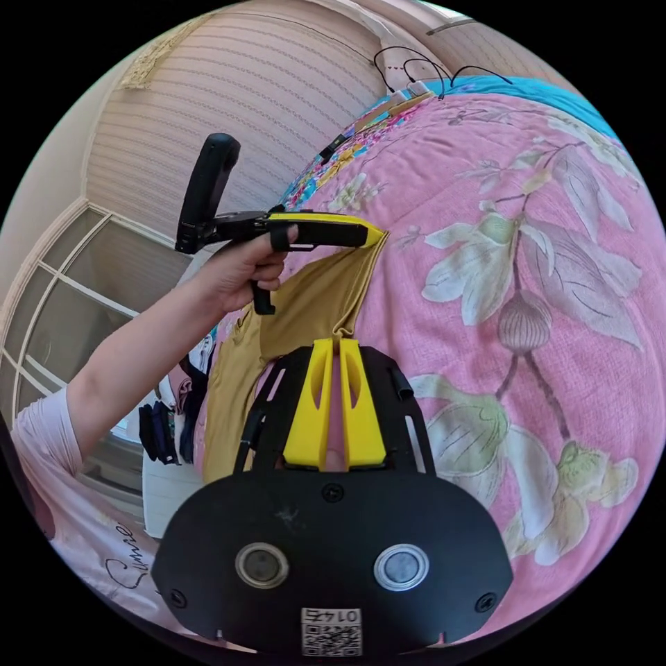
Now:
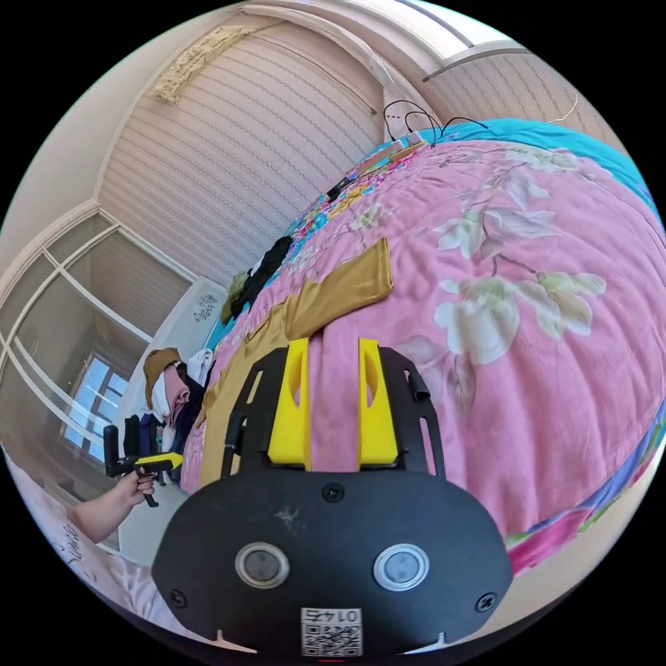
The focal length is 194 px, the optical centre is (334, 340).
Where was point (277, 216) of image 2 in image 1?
[273, 180]
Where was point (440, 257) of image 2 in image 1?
[421, 311]
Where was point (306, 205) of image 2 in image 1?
[303, 166]
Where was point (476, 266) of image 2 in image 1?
[479, 351]
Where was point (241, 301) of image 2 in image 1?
hidden
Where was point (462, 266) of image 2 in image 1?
[453, 344]
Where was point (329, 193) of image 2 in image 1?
[322, 153]
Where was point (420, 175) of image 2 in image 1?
[421, 135]
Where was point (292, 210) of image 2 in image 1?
[288, 172]
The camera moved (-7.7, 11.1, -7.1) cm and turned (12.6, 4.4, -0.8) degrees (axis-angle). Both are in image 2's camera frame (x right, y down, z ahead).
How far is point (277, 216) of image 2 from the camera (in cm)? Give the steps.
Same point in image 1: (273, 180)
Lens distortion: too large to triangulate
Depth by eye ≈ 163.3 cm
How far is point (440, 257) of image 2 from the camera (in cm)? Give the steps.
Same point in image 1: (421, 311)
Lens distortion: too large to triangulate
Depth by eye ≈ 20.5 cm
